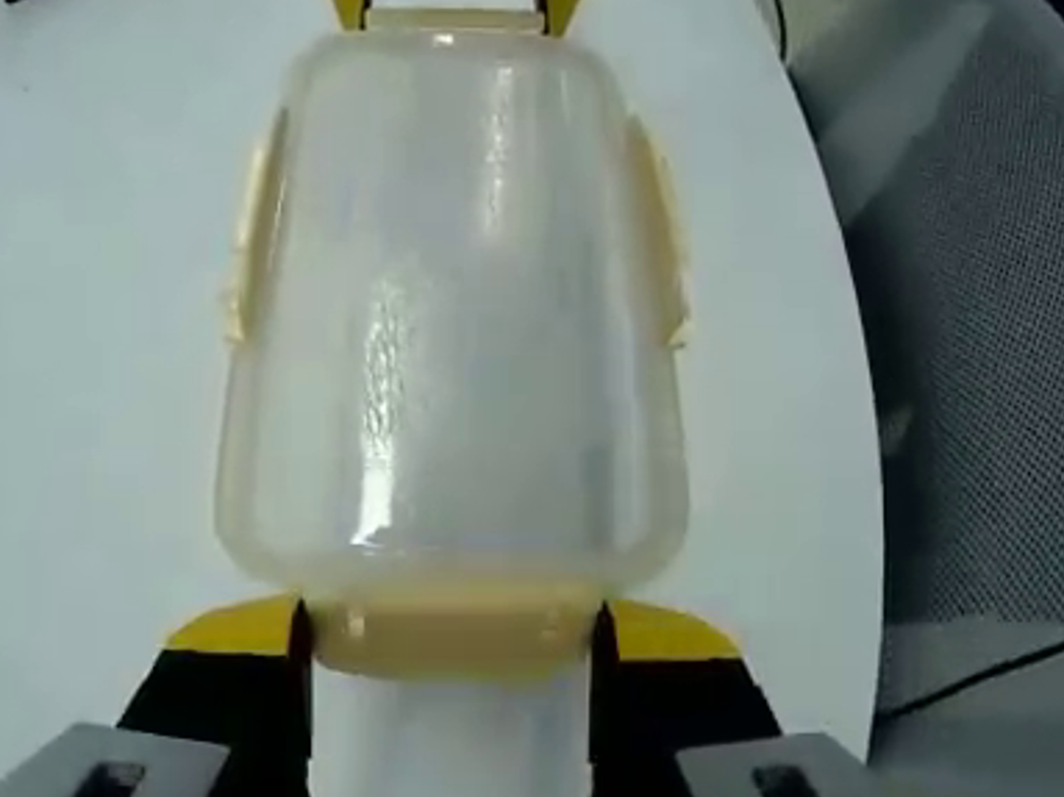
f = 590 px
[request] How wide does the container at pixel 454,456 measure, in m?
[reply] 0.115 m
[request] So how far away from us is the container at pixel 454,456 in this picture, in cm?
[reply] 13.7 cm
